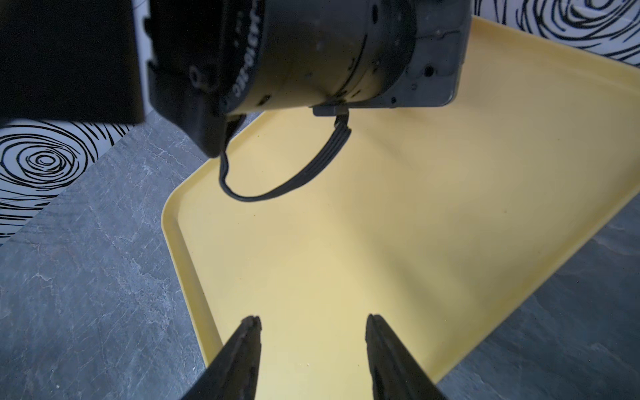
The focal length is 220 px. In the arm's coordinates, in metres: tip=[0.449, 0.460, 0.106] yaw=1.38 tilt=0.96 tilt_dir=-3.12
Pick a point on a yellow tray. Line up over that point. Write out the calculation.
Yellow tray: at (461, 196)
Spot straight below the gripper: (343, 322)
Gap right in the image ≈ 0.100 m
Gap up in the image ≈ 0.082 m
Image right, in the arm's axes = (cos(yaw), sin(yaw)) = (cos(1.38), sin(1.38)) = (0.190, 0.982)
Image up, in the arm's axes = (-sin(yaw), cos(yaw)) = (-0.982, 0.190)
Move = gap right × image right + gap up × image up = 0.100 × (0.190, 0.982) + 0.082 × (-0.982, 0.190) = (-0.062, 0.114) m
New position = tip + move = (0.449, 0.460) + (-0.062, 0.114) = (0.387, 0.574) m
Length of the move = √((-0.062)² + 0.114²) = 0.130 m
Lined up to begin with (within 0.02 m)? 0.130 ≥ 0.02, so no
